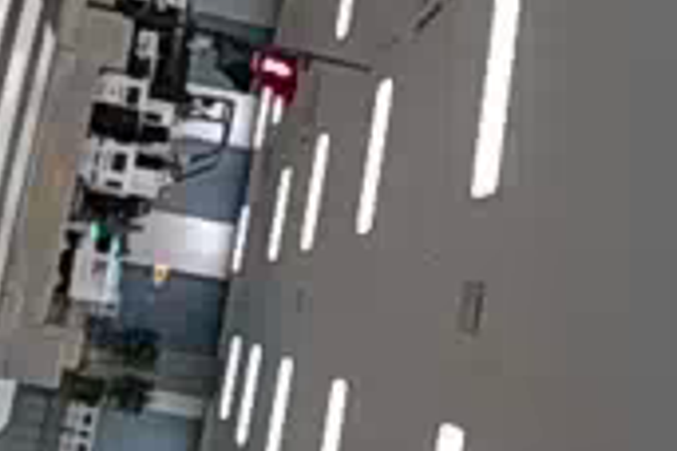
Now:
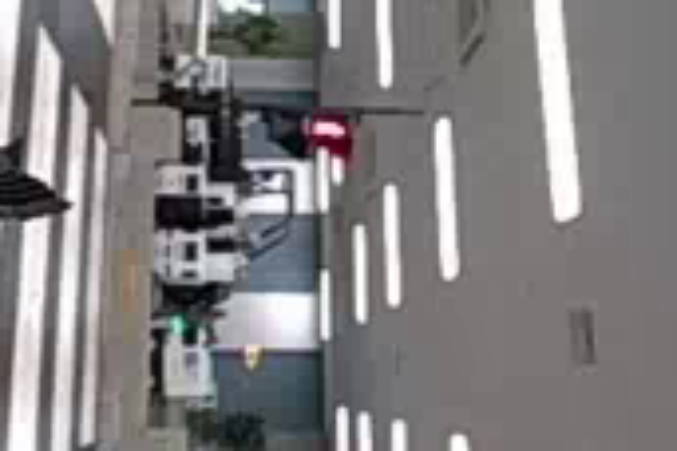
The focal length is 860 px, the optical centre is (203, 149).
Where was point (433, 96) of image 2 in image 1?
[382, 56]
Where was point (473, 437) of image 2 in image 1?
[353, 384]
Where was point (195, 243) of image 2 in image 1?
[125, 155]
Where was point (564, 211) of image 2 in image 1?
[480, 188]
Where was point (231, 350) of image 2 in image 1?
[141, 264]
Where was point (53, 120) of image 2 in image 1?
[5, 6]
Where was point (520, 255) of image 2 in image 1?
[431, 221]
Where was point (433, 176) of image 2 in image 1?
[367, 132]
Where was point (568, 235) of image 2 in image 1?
[478, 210]
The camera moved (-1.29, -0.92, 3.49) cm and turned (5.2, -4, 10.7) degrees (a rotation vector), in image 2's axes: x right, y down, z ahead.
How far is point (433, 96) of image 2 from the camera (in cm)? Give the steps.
In image 1: (382, 56)
Lens distortion: small
Without the rotation = (382, 56) rotated by (-5.2, 4, -10.7) degrees = (430, 96)
Shift in x = 430 − 433 = -3 px, too small to triangulate
Depth ≈ 701.1 cm
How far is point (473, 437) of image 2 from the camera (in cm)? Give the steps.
In image 1: (353, 384)
Lens distortion: small
Without the rotation = (353, 384) rotated by (-5.2, 4, -10.7) degrees = (471, 435)
Shift in x = 471 − 473 = -2 px, too small to triangulate
Depth ≈ 583.9 cm
